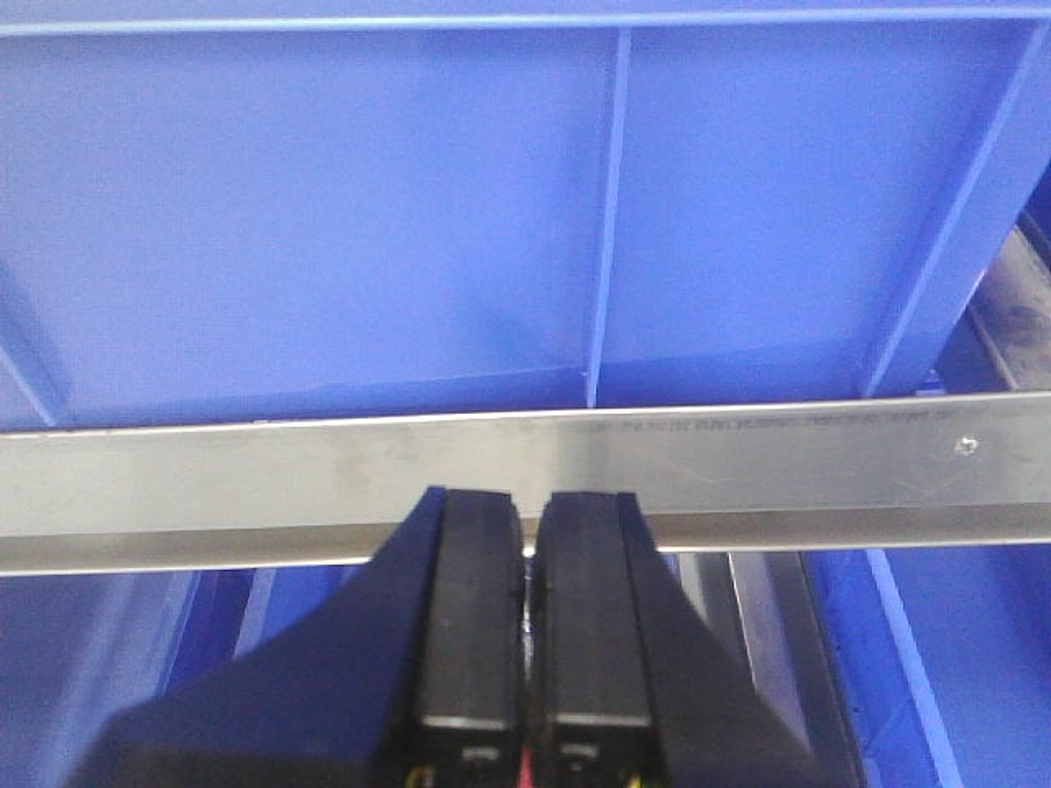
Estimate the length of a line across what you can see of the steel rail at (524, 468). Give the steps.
True size ≈ 5.1 cm
Edges: (522, 413), (527, 545)
Apparent size = √((527 - 522)² + (545 - 413)²) = 132 px
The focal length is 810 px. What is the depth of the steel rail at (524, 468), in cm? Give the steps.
Depth = focal length × true size / apparent size = 810 × 5.1 / 132 = 31.3 cm
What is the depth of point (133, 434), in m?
0.29
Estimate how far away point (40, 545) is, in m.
0.32
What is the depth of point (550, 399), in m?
0.29
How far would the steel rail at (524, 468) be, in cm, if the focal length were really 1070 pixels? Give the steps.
Depth = focal length × true size / apparent size = 1070 × 5.1 / 132 = 41.3 cm
